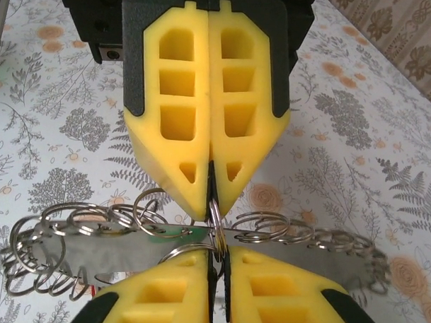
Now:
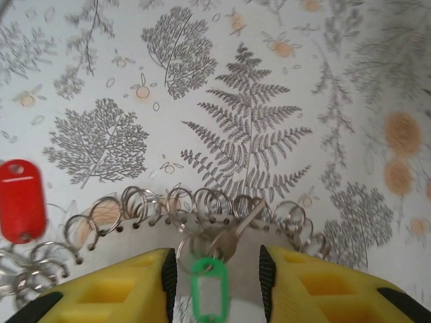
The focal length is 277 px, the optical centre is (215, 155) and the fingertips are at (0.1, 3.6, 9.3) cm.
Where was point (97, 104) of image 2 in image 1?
[50, 174]
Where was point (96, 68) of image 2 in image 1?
[41, 157]
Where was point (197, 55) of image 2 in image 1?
[96, 126]
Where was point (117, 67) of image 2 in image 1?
[53, 151]
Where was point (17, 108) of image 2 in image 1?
[2, 196]
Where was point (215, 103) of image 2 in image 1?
[118, 143]
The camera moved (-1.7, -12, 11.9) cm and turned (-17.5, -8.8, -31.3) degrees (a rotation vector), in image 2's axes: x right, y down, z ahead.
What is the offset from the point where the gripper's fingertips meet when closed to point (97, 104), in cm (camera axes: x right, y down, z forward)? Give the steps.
Same point in image 1: (50, 174)
Lens distortion: small
Without the rotation = (50, 174) rotated by (17.5, 8.8, 31.3) degrees = (129, 15)
Shift in y = 15 - 104 = -89 px
Pixels from centre = 15 - 155 = -140 px
Depth = (focal length · move down - pixels from centre · move ahead) / shift = (277 · (-12) - (-140) · 11.9) / (-89) = (-3324 - (-1666)) / (-89) = -1658 / (-89) = 18.6 cm
Right of the camera = (x - centre x) · depth / focal length = (97 - 215) · 18.6 / 277 = -7.9 cm
Down from the camera = (y - centre y) · depth / focal length = (104 - 155) · 18.6 / 277 = -3.4 cm
Offset = (right, down, depth) - fingertips = (-7.9, -3.4, 18.6) - (0.1, 3.6, 9.3) = (-8.0, -7.0, 9.3) cm
Would the fingertips close on that exact spot? no
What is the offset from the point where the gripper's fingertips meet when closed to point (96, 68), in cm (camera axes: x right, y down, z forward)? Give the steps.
Same point in image 1: (41, 157)
Lens distortion: small
Without the rotation = (41, 157) rotated by (17.5, 8.8, 31.3) degrees = (128, -6)
Shift in y = -6 - 68 = -74 px
Pixels from centre = -6 - 155 = -161 px
Depth = (focal length · move down - pixels from centre · move ahead) / shift = (277 · (-12) - (-161) · 11.9) / (-74) = (-3324 - (-1915.9)) / (-74) = -1408.1 / (-74) = 19.0 cm
Right of the camera = (x - centre x) · depth / focal length = (96 - 215) · 19.0 / 277 = -8.2 cm
Down from the camera = (y - centre y) · depth / focal length = (68 - 155) · 19.0 / 277 = -6.0 cm
Offset = (right, down, depth) - fingertips = (-8.2, -6.0, 19.0) - (0.1, 3.6, 9.3) = (-8.3, -9.6, 9.7) cm
Would the fingertips close on that exact spot? no
